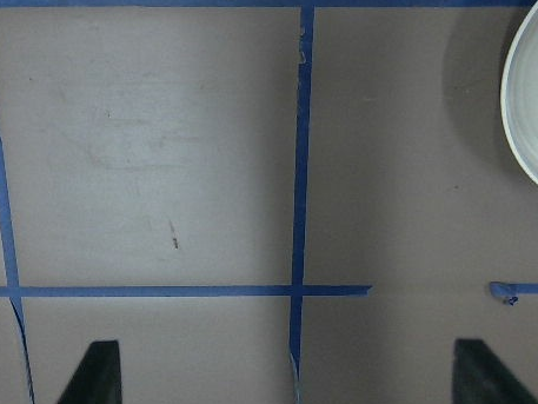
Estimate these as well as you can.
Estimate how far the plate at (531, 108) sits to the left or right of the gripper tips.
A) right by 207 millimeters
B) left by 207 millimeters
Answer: A) right by 207 millimeters
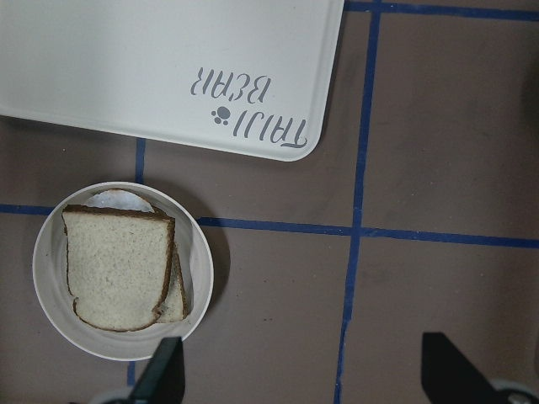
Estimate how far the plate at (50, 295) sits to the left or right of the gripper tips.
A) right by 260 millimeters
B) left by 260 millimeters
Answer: B) left by 260 millimeters
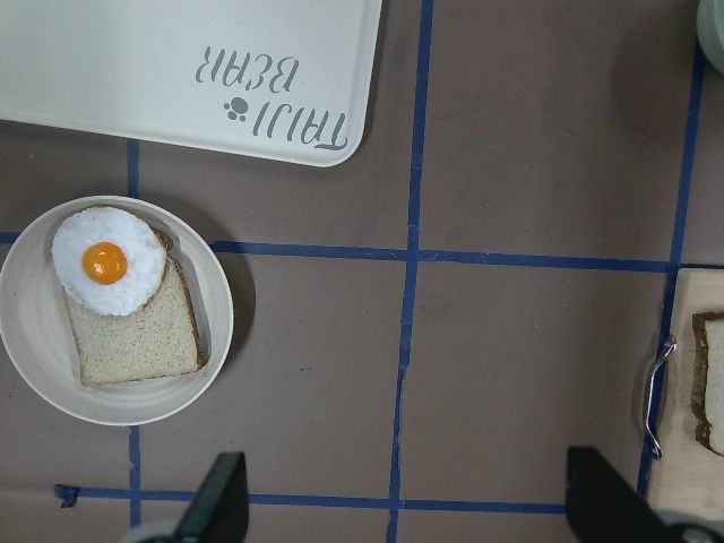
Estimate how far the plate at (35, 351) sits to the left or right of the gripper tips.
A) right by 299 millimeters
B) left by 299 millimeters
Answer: B) left by 299 millimeters
